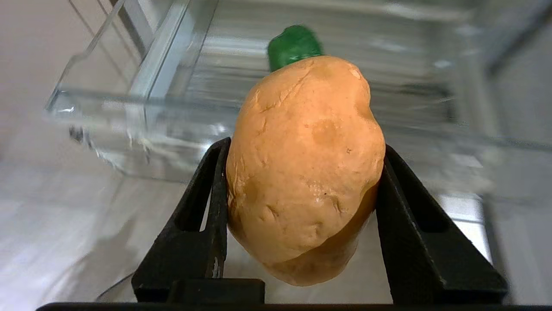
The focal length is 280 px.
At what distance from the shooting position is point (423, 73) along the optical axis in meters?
0.472

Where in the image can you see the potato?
(304, 168)

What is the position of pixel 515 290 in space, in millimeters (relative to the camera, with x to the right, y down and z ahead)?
(266, 150, 305)

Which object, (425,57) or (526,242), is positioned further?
(425,57)

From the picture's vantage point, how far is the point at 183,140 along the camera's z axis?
274 millimetres

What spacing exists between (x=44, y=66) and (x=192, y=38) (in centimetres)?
38.4

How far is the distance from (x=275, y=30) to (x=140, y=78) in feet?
0.774

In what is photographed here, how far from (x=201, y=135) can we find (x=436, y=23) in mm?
423

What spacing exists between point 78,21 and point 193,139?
0.409 metres

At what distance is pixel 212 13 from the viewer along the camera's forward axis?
0.481 m

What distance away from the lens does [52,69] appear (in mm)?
618

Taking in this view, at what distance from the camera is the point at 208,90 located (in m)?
0.487

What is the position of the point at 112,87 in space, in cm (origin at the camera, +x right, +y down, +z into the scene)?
(-18.6, -7.6, 32.0)

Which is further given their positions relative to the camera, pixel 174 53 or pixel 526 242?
pixel 174 53

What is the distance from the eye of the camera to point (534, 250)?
0.285 m

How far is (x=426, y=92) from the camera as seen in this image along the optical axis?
490 mm

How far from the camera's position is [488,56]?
0.373 meters

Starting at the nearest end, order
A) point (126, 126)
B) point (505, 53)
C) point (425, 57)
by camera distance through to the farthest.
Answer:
point (126, 126) → point (505, 53) → point (425, 57)
